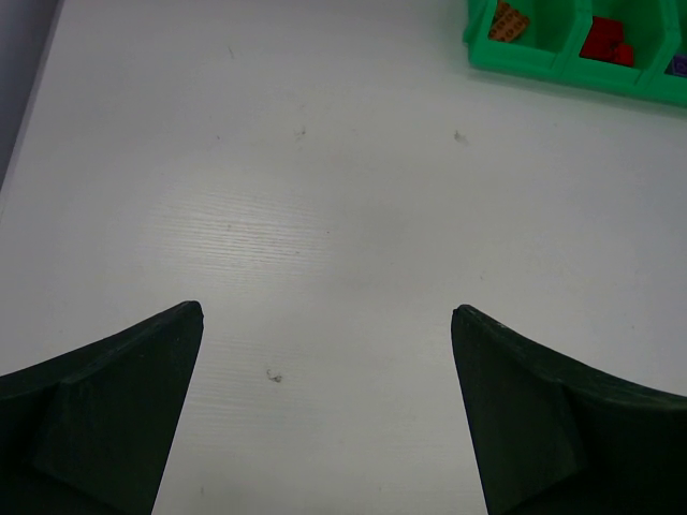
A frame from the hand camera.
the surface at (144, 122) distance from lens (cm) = 45.7
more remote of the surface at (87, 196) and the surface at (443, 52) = surface at (443, 52)
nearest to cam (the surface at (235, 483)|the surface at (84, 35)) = surface at (235, 483)
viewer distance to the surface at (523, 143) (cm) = 52.8
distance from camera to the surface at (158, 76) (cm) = 47.4
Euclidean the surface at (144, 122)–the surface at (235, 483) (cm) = 38.3
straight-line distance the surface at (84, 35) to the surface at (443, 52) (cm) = 43.5
